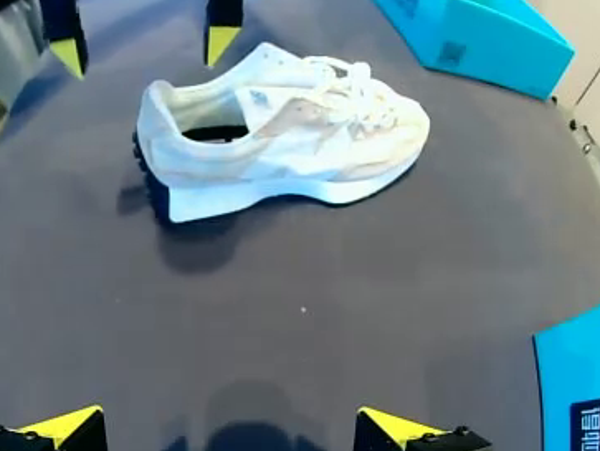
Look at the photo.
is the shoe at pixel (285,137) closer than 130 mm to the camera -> no
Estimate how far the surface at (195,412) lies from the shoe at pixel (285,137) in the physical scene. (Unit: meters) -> 0.221 m or so.
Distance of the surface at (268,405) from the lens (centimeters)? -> Maybe 23.9 cm.
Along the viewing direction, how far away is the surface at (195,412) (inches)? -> The camera is 9.0 in from the surface at (195,412).
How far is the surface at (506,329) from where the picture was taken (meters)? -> That's 0.297 m.
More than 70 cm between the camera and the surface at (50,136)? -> no
